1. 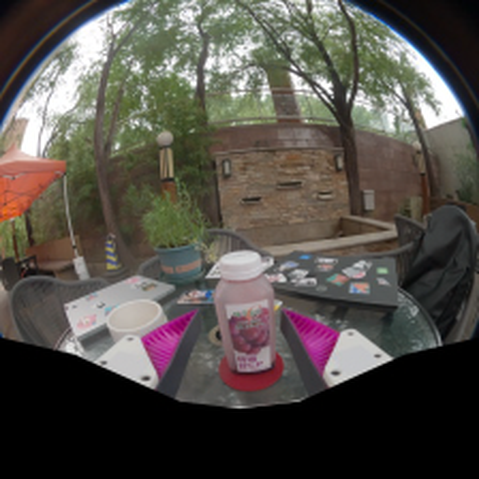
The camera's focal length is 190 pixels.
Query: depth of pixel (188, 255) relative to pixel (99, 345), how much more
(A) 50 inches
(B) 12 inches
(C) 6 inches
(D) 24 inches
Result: (B)
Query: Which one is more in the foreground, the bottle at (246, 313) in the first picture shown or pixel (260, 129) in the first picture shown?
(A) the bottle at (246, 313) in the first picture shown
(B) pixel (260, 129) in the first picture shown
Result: (A)
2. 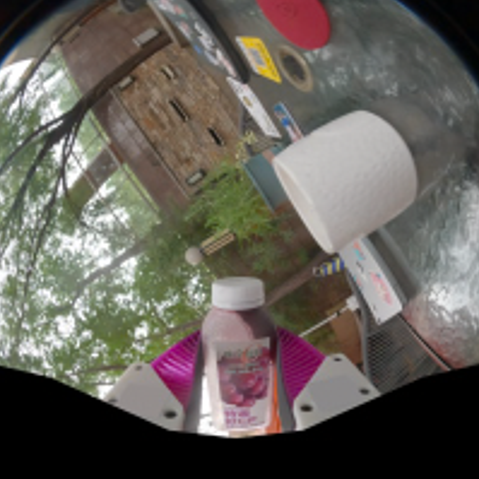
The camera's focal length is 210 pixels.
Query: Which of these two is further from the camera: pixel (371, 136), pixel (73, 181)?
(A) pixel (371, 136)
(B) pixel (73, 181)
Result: (B)
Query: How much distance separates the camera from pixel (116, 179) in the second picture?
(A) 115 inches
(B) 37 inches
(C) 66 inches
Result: (A)
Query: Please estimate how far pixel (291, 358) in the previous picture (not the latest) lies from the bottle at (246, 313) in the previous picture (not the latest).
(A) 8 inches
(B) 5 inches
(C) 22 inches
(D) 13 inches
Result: (B)
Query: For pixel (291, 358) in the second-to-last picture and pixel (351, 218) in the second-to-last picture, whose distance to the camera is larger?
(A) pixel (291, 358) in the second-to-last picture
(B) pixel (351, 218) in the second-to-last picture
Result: (B)
